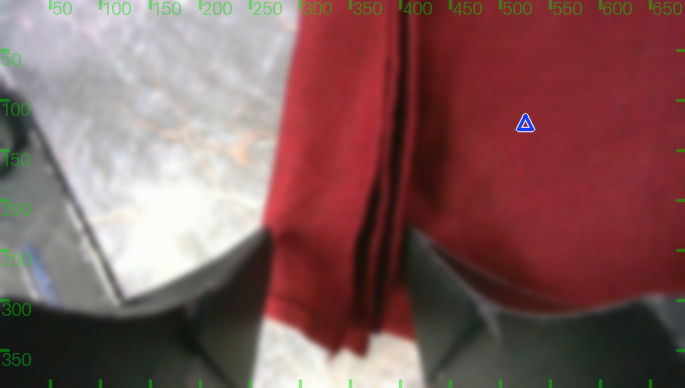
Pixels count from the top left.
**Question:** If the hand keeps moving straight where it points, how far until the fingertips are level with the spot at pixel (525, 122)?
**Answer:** 2.2 centimetres

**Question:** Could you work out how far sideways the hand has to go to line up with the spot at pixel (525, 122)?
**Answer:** right 7.1 centimetres

